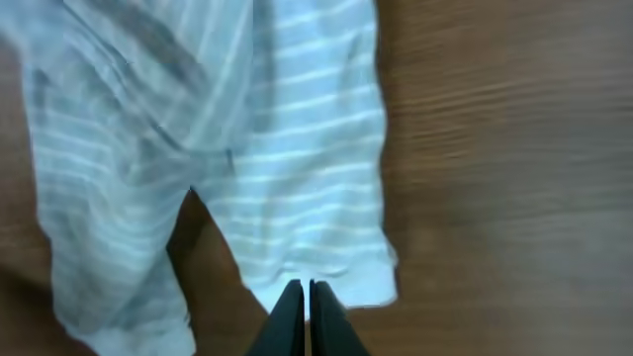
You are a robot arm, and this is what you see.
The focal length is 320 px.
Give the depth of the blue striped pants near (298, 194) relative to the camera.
14.7 centimetres.
